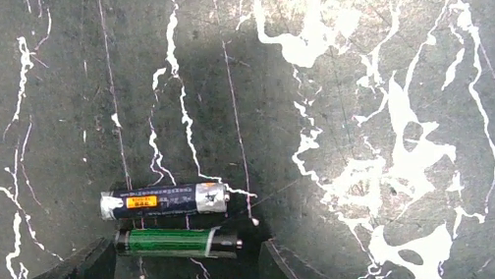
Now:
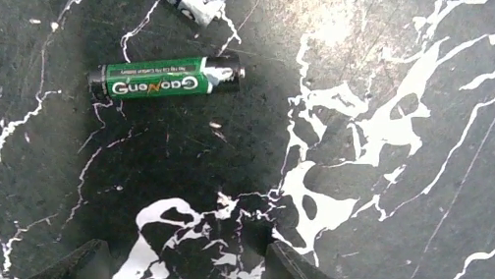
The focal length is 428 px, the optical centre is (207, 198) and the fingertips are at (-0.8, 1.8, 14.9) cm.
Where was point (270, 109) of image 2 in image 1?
[315, 217]
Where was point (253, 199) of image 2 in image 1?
out of view
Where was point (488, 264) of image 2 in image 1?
out of view
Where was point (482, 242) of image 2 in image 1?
out of view
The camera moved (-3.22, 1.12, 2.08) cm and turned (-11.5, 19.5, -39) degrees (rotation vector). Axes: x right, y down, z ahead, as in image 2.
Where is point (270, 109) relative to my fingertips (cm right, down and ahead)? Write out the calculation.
Match in image 1: (315, 217)
Lens distortion: small
With the camera's turn undone = (315, 217) rotated by (11.5, -19.5, 39) degrees = (171, 152)
Disparity in x = 171 - 270 = -99 px
Pixels from centre = 171 - 207 = -36 px
Depth = (focal length × move right - pixels from centre × move ahead) / disparity = (428 × (-3.22) - (-36) × 2.08) / (-99) = (-1378.16 - (-74.88)) / (-99) = -1303.28 / (-99) = 13.2 cm
Right of the camera = (x - centre x) × depth / focal length = (270 - 207) × 13.2 / 428 = 1.9 cm
Down from the camera = (y - centre y) × depth / focal length = (109 - 198) × 13.2 / 428 = -2.7 cm
Offset = (right, down, depth) - fingertips = (1.9, -2.7, 13.2) - (-0.8, 1.8, 14.9) = (2.7, -4.5, -1.7) cm
Between the fingers? no
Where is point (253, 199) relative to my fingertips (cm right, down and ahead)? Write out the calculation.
Match in image 1: out of view, so can't triangulate
Depth ≈ 14.4 cm
Right of the camera = (x - centre x) × depth / focal length = (253 - 207) × 14.4 / 428 = 1.5 cm
Down from the camera = (y - centre y) × depth / focal length = (199 - 198) × 14.4 / 428 = 0.0 cm
Offset = (right, down, depth) - fingertips = (1.5, 0.0, 14.4) - (-0.8, 1.8, 14.9) = (2.3, -1.8, -0.5) cm
Between the fingers? maybe
